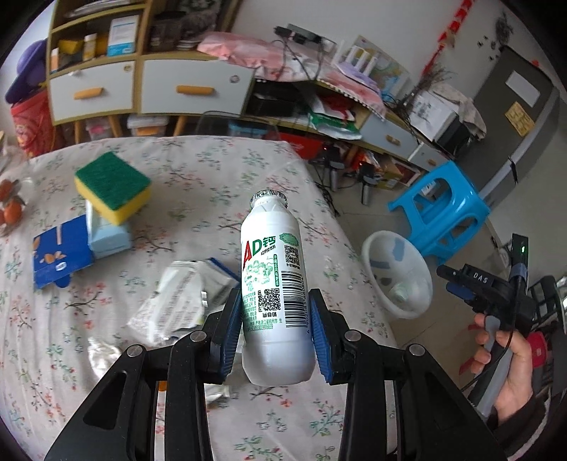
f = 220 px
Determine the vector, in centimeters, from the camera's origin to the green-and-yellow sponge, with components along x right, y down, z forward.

(-17.0, -5.4, 17.1)

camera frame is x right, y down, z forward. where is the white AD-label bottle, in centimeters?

(-0.3, 0.9, 10.9)

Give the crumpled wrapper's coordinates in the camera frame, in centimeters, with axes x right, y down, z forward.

(-8.7, 4.9, 17.3)

